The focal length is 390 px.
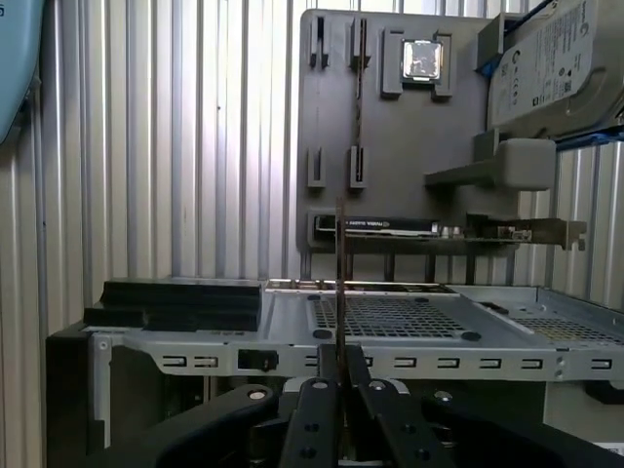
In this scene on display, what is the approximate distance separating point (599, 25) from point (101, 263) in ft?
1.329

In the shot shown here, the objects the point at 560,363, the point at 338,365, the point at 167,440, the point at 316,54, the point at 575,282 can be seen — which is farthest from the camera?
the point at 575,282

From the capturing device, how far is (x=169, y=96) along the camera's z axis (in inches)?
13.32

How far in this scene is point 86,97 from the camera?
1.098ft

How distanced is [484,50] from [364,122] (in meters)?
0.119

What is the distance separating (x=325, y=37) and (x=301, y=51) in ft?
0.077

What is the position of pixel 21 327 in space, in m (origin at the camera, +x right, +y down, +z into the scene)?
(-0.263, 0.081, 0.345)

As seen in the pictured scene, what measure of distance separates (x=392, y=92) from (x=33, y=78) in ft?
0.961

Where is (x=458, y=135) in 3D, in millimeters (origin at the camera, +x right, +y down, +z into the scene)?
(132, -93, 347)

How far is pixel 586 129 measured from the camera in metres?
0.232

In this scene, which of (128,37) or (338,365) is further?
(128,37)

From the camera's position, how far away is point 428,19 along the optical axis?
1.110 feet

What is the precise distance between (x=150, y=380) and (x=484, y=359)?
0.260 meters

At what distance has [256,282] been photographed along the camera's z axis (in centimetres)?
33.2

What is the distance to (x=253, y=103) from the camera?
34.3 cm

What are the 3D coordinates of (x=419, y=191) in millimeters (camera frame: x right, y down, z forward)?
(97, -42, 348)

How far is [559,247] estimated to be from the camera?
0.367 m

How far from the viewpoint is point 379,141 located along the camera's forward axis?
1.128 feet

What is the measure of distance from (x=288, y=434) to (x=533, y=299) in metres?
0.345

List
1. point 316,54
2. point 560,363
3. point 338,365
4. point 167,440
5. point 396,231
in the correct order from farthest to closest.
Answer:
point 316,54 → point 396,231 → point 560,363 → point 338,365 → point 167,440

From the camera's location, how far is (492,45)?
1.035 feet

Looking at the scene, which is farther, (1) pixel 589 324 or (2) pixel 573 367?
(1) pixel 589 324

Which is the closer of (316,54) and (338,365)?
(338,365)
